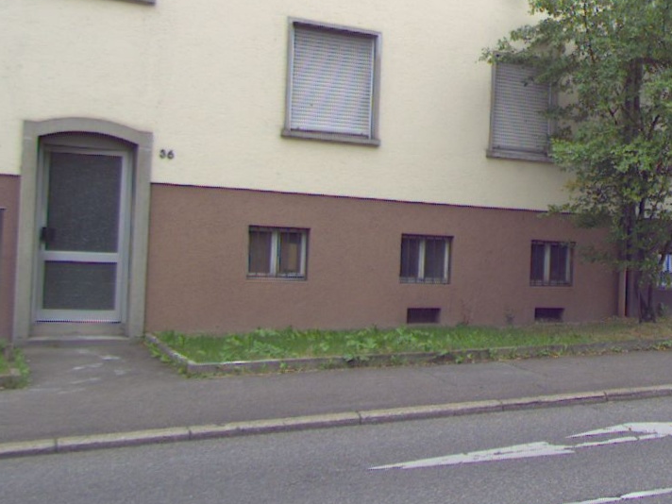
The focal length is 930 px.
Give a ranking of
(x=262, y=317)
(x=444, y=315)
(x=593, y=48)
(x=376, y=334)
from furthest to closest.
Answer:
(x=444, y=315) → (x=262, y=317) → (x=593, y=48) → (x=376, y=334)

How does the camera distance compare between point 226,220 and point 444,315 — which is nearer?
point 226,220

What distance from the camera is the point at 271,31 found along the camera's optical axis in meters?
13.4

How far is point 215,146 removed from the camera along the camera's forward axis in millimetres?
13194

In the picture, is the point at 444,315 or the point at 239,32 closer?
the point at 239,32

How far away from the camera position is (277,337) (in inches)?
459

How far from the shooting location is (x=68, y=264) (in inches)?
513

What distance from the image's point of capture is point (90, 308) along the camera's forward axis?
13056 millimetres

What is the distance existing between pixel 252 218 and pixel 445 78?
3.61 meters

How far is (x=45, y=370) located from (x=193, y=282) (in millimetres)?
3312

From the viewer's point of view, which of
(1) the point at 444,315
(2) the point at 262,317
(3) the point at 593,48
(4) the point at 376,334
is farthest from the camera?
(1) the point at 444,315

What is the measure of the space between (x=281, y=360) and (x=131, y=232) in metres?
3.48

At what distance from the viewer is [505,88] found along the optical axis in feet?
48.2

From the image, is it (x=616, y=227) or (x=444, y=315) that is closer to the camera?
(x=616, y=227)

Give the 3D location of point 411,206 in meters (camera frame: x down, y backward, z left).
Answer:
(-0.67, -14.18, -1.16)

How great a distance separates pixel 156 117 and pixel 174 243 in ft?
5.31

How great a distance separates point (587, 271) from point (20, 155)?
8.61m

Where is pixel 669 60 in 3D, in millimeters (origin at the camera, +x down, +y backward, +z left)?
(-2451, -11775, -4419)

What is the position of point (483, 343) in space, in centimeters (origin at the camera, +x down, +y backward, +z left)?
(106, -1117, -178)

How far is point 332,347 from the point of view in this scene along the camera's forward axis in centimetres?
1072

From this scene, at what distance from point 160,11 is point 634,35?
6.64 meters

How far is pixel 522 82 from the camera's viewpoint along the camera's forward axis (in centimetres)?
1477

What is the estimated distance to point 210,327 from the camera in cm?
1314
